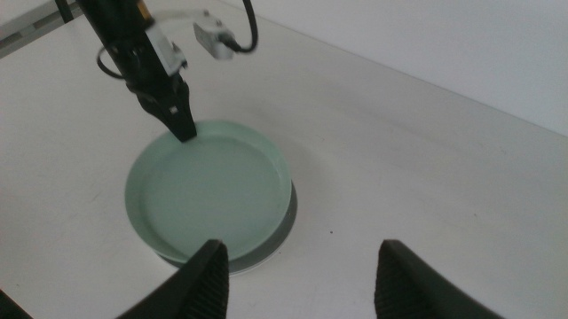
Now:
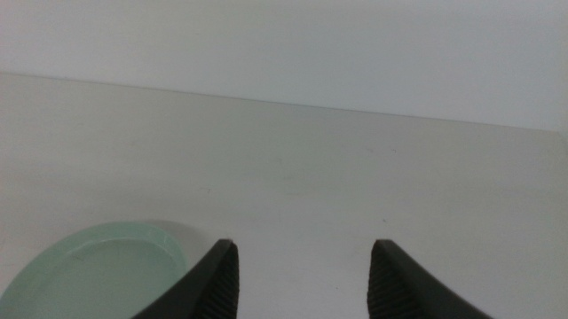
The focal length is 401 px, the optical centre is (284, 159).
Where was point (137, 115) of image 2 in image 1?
[276, 50]
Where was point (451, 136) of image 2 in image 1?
out of view
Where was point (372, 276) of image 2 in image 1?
on the gripper
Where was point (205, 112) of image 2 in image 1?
[338, 64]
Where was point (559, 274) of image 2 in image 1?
out of view
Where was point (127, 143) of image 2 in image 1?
[265, 75]
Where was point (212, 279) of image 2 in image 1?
on the gripper
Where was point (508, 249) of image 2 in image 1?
out of view
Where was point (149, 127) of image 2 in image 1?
[286, 65]
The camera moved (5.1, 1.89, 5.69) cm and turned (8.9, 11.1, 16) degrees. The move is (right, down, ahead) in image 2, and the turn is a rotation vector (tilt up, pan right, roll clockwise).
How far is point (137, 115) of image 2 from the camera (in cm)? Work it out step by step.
Same point in image 1: (276, 50)
Lens distortion: small
Without the rotation = (276, 50) rotated by (-8.9, -11.1, -16) degrees = (178, 129)
Disparity in x = 178 − 137 = 41 px
Pixels from centre = 178 − 284 = -106 px
Depth = (focal length × move right − pixels from centre × move ahead) ÷ disparity = (401 × 5.1 − (-106) × 5.69) ÷ 41 = (2045.1 − (-603.14)) ÷ 41 = 2648.24 ÷ 41 = 64.6 cm
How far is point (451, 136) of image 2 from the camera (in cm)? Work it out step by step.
Same point in image 1: out of view, so can't triangulate
Estimated depth ≈ 58.1 cm
